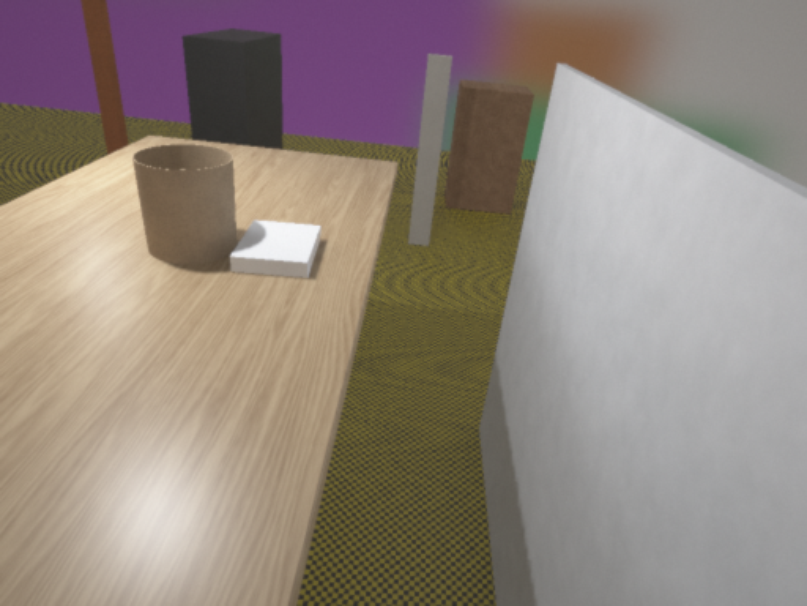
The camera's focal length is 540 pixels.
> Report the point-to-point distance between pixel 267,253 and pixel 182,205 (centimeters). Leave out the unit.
13.4
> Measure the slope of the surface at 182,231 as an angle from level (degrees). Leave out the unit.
89
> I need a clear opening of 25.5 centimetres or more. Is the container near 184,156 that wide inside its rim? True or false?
false
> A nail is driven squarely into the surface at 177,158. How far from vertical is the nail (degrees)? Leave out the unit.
89
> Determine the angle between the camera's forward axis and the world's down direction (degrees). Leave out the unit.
61
